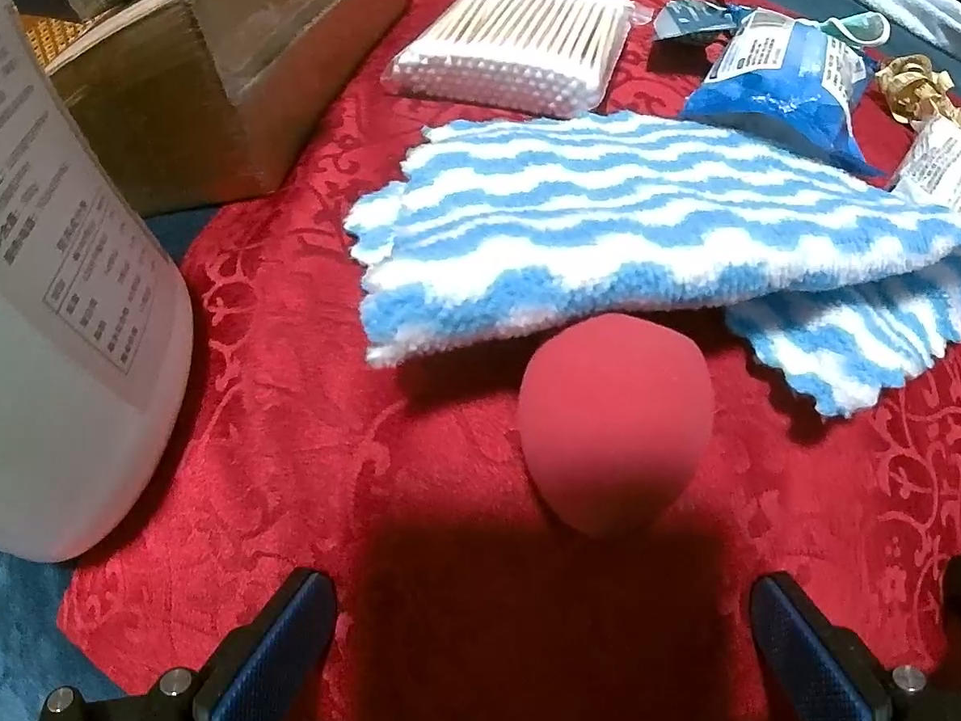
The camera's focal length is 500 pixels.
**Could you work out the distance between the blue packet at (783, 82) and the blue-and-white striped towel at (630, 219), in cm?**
Around 9.1 centimeters

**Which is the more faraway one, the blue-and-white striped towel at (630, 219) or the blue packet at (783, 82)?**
The blue packet

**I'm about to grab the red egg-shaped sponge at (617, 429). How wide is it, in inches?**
Around 1.4 inches

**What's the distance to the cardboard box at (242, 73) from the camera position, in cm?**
Around 9.4 centimeters

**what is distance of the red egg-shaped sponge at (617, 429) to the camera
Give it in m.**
Around 0.083 meters

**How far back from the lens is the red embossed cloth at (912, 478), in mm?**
Around 110 millimeters

